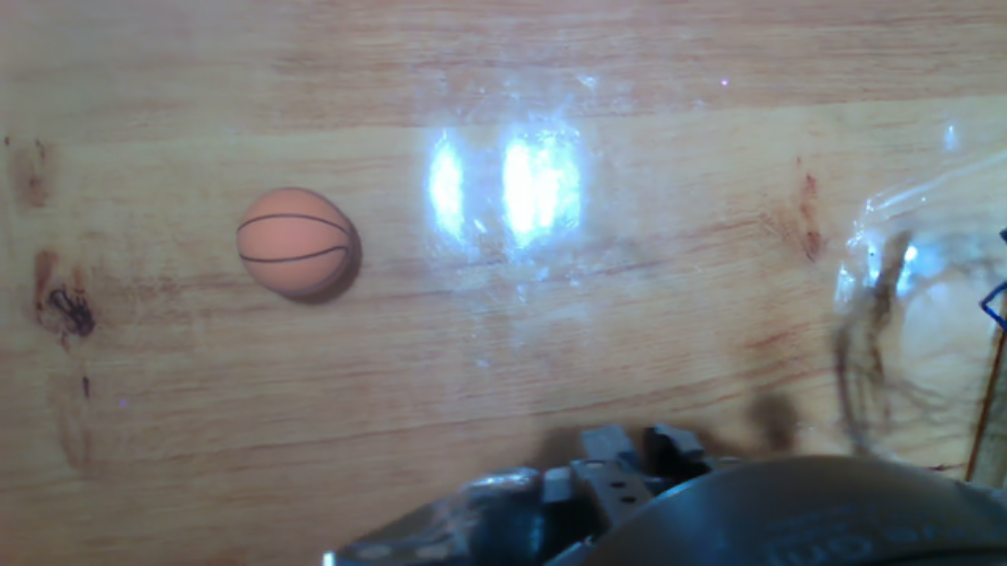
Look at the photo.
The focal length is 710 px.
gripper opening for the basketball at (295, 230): 5.9 cm
